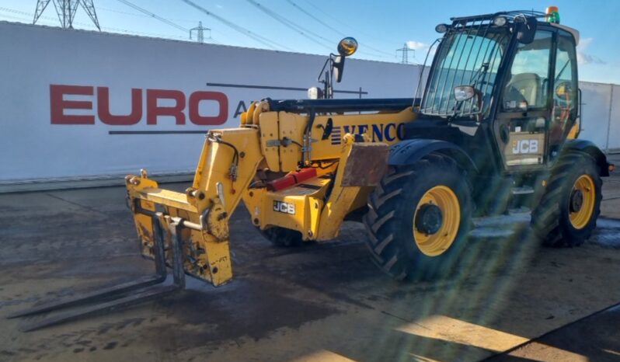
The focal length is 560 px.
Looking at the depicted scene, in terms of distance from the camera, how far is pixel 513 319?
451cm

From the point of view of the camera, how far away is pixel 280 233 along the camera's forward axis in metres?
6.48

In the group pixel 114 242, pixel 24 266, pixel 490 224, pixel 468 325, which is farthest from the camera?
pixel 490 224

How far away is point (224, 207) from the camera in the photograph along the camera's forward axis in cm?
445

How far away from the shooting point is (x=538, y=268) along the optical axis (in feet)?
19.6

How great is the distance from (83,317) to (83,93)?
7.85m

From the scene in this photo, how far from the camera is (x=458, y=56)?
633 cm

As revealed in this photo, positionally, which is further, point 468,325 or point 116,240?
point 116,240

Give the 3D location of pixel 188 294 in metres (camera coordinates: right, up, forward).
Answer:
(-1.08, -1.01, 4.96)

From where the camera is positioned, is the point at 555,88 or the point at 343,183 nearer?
the point at 343,183

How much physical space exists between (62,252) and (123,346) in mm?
3009

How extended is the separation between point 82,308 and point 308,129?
2.53 metres

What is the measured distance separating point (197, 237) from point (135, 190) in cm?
97

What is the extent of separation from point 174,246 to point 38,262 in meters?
2.28

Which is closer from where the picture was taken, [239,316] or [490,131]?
[239,316]

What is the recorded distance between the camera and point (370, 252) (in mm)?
5000

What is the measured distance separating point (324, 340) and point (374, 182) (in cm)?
156

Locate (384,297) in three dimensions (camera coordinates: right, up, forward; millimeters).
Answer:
(657, -1035, 4957)

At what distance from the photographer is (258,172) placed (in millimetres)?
5387

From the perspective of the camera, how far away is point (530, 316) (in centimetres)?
458

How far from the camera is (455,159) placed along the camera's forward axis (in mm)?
5719

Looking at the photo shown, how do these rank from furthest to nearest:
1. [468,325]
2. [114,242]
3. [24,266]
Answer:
[114,242], [24,266], [468,325]

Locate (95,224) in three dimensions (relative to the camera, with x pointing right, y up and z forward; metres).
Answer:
(-3.05, -0.61, 7.97)
